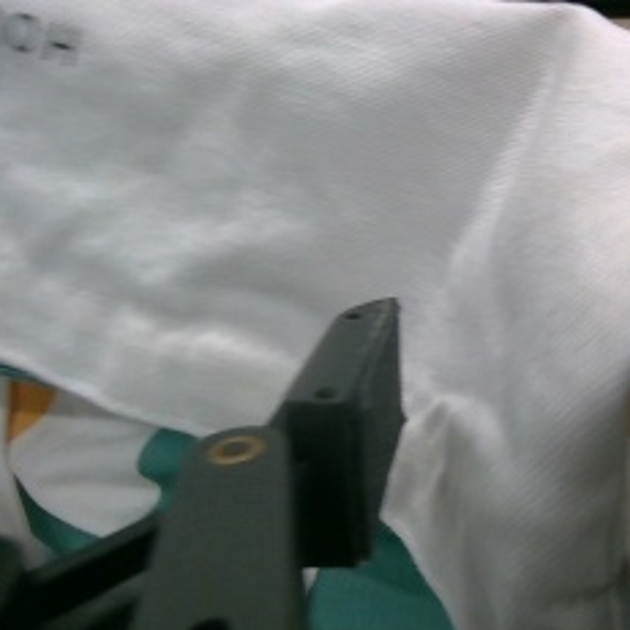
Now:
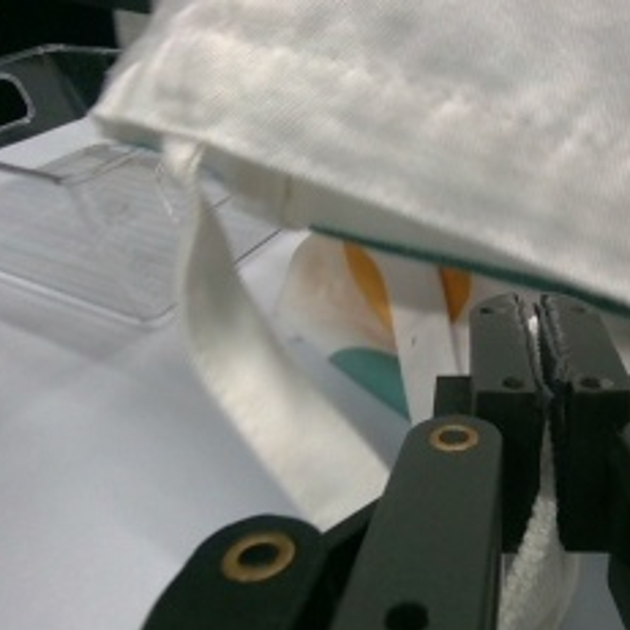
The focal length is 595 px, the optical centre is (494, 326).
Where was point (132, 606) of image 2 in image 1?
out of view
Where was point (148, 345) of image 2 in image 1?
out of view
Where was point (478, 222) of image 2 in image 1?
out of view
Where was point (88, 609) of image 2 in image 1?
out of view
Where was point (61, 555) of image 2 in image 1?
out of view
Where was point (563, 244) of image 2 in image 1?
[66, 360]
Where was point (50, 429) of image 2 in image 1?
out of view
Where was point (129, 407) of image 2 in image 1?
out of view
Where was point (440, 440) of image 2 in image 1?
on the gripper
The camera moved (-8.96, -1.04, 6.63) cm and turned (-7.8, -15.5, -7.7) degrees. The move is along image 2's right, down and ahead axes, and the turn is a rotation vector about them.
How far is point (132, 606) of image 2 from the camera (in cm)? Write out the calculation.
Match in image 1: out of view, so can't triangulate
Depth: about 17.7 cm
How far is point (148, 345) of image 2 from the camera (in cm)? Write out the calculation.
Match in image 1: out of view, so can't triangulate
Depth: about 27.8 cm
